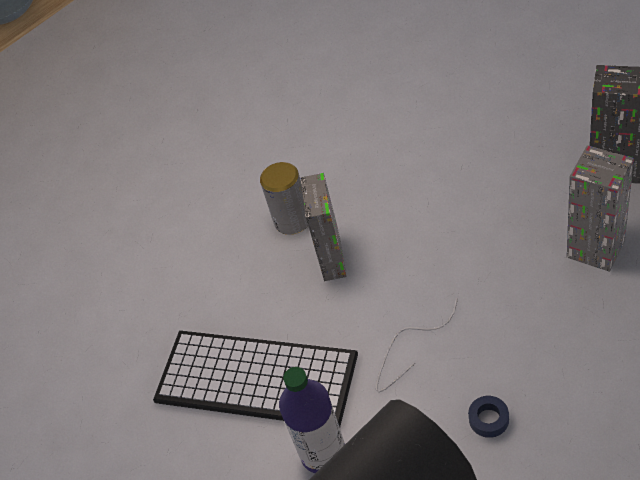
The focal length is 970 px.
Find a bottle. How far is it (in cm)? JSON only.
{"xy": [310, 419], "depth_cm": 128.3}
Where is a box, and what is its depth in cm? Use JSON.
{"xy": [598, 207], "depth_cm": 142.9}
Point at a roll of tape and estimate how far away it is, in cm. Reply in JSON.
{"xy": [488, 427], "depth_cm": 138.1}
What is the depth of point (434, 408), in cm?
143.6
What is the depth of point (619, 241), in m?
1.52
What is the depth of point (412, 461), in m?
0.81
